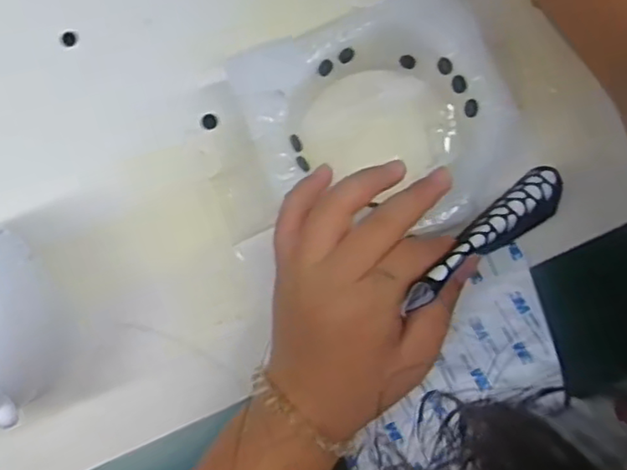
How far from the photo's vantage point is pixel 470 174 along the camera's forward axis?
371mm

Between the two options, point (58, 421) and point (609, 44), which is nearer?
point (609, 44)

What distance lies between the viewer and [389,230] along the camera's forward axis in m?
0.274

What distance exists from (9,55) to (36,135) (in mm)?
55

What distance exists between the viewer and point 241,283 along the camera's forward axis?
37.6 cm

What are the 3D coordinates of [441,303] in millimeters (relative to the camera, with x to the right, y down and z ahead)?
(58, 31, 285)

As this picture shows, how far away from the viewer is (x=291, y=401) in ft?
0.941

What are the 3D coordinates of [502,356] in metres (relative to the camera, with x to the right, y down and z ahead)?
(0.104, 0.067, 0.346)

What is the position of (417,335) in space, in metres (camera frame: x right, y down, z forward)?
(0.046, 0.045, 0.281)

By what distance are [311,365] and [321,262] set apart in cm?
4.6

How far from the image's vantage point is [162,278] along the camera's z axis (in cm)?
37.9

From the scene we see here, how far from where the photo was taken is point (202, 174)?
385 millimetres

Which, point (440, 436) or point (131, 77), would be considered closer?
point (440, 436)

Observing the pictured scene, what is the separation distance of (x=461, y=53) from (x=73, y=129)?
242 mm

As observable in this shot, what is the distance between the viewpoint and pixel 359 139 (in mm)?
397

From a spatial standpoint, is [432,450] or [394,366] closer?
[394,366]

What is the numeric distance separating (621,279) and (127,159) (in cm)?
31.0

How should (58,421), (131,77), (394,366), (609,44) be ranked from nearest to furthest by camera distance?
(394,366) → (609,44) → (58,421) → (131,77)

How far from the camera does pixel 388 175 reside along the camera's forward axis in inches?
11.25

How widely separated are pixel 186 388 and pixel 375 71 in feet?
0.737

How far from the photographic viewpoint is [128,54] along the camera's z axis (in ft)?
1.320

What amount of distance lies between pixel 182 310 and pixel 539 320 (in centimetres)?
20.6

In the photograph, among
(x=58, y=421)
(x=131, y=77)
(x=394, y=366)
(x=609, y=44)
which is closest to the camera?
(x=394, y=366)
